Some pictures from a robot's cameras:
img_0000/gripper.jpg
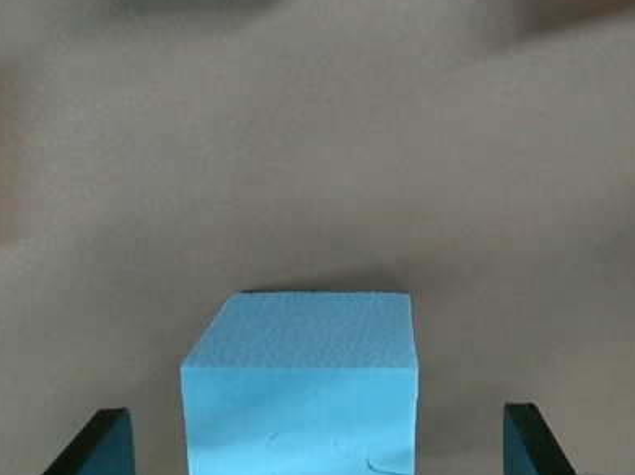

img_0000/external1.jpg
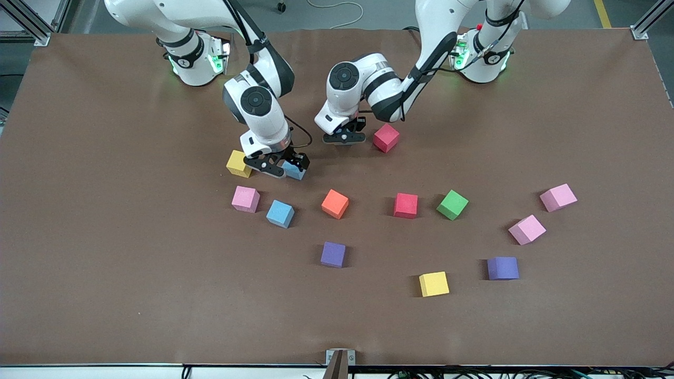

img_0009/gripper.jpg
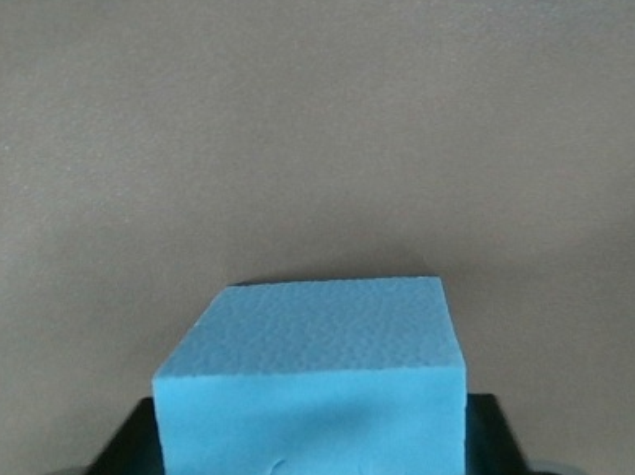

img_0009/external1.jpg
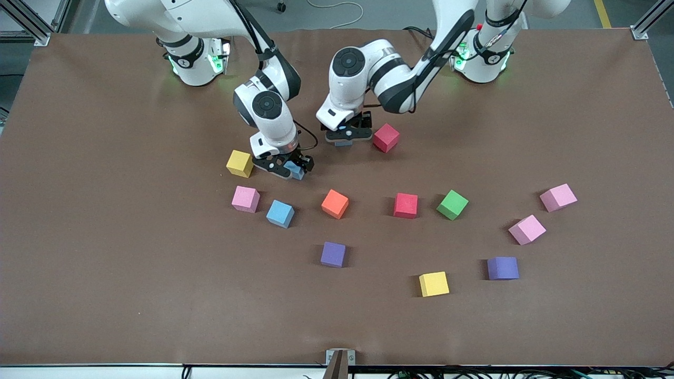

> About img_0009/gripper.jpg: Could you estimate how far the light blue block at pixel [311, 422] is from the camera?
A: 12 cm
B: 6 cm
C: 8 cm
A
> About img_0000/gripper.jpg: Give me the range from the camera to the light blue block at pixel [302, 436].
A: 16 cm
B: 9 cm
A
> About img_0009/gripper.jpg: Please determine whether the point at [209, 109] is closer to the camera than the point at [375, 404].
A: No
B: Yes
A
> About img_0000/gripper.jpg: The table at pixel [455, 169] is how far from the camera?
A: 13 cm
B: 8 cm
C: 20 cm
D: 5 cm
C
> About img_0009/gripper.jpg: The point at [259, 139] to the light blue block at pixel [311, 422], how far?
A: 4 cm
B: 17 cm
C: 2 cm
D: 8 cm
D
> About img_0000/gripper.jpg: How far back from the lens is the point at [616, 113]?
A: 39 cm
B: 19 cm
B
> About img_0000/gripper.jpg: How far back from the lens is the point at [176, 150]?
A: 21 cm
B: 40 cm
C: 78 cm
A
